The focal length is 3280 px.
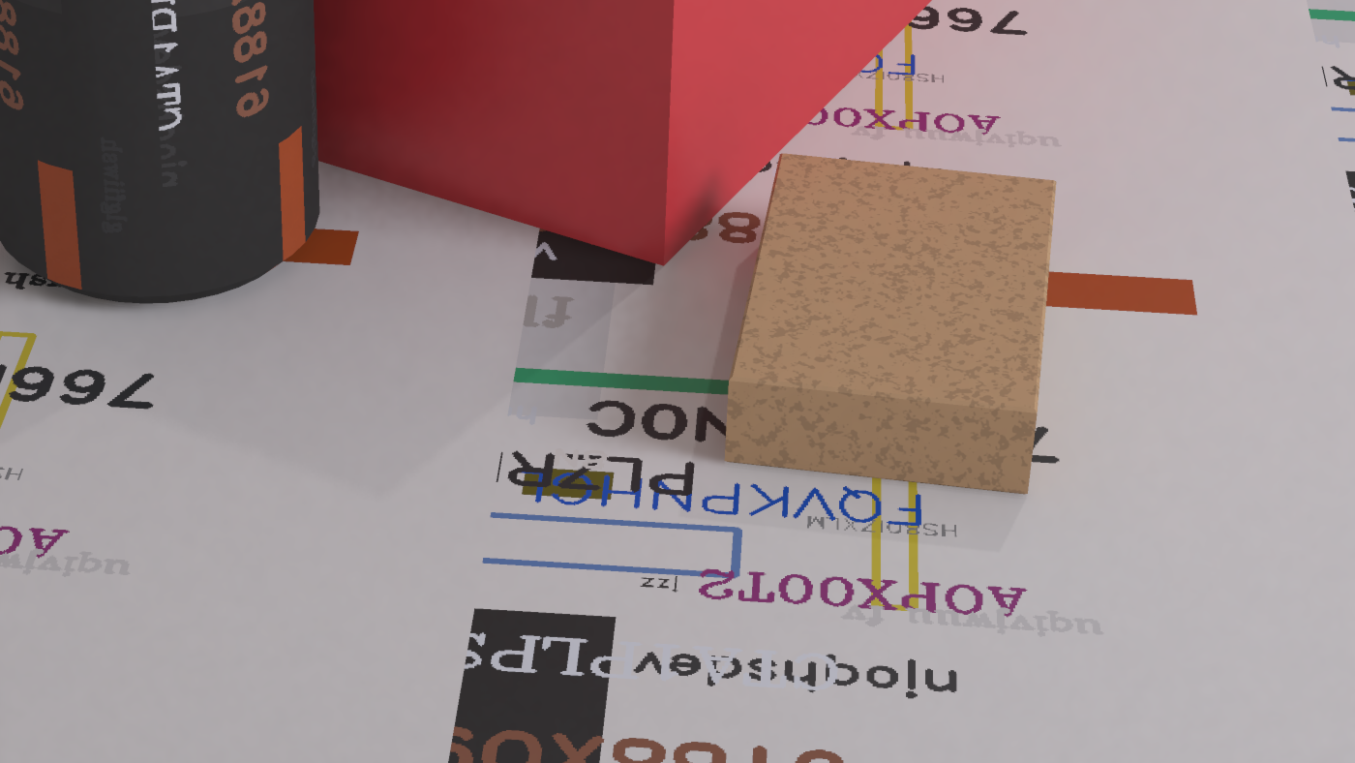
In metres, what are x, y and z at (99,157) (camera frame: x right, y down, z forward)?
(-0.147, -0.057, 0.831)

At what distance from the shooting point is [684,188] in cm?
88.4

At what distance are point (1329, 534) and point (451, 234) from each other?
0.254 meters

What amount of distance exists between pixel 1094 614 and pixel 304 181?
24.6cm

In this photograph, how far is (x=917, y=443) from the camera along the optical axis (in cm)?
80.0

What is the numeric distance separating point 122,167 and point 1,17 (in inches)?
1.88

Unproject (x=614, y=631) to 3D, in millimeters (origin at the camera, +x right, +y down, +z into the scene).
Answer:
(-15, 58, 754)

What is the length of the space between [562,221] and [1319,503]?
0.222 m

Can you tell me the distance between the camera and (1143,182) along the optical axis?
36.72 inches

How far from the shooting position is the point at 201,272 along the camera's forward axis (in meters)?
0.853

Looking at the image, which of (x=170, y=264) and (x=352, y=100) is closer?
(x=170, y=264)

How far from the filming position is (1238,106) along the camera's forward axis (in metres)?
0.972

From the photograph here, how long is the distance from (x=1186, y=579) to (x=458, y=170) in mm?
244

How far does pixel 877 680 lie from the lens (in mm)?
743

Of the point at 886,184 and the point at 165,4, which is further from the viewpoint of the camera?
the point at 886,184

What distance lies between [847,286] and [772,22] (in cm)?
10.6

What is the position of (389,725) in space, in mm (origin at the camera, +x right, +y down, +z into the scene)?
(-64, 76, 724)

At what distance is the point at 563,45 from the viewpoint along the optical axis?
865 millimetres

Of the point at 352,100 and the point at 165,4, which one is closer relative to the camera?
the point at 165,4

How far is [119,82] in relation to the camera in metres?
0.818

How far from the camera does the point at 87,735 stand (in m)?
0.717
